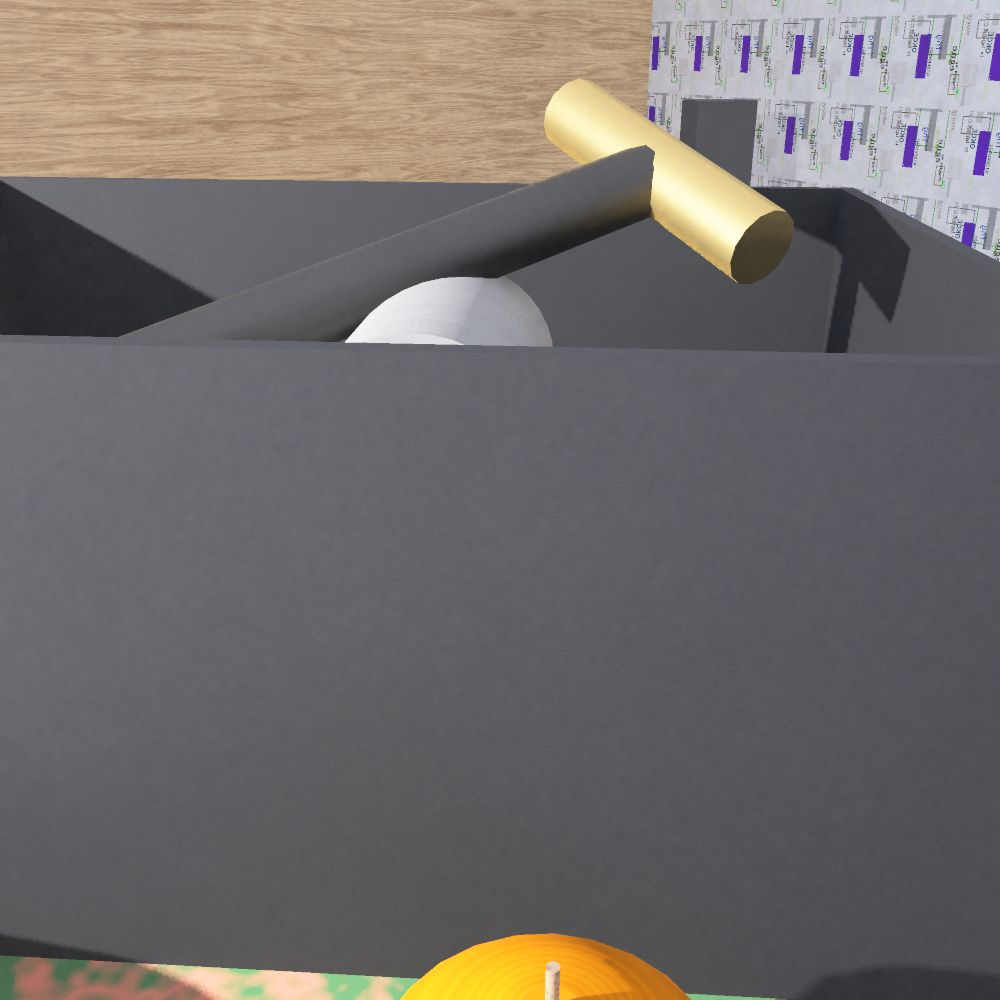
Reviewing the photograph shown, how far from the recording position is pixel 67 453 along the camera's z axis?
23.6 cm

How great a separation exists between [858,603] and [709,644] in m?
0.033

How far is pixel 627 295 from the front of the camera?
50.8cm

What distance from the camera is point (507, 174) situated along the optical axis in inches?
167.18

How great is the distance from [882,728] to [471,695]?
95 mm

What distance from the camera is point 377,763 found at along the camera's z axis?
262 millimetres

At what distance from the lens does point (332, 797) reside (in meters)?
0.267

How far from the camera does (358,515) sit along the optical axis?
0.237 m

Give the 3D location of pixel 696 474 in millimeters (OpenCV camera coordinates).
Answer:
(41, -5, 229)

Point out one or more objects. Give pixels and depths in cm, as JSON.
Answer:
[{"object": "hammer", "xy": [520, 229], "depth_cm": 35.6}]

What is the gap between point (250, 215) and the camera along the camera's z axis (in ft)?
1.659

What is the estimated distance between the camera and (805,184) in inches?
150.37

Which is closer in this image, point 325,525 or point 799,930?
point 325,525

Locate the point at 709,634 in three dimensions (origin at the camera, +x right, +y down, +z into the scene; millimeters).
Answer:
(47, 30, 243)

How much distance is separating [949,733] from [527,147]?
4250mm

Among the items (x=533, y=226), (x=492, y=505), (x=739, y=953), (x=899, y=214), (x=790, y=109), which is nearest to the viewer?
(x=492, y=505)

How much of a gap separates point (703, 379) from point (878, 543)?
5.3cm

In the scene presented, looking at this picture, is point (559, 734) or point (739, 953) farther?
point (739, 953)
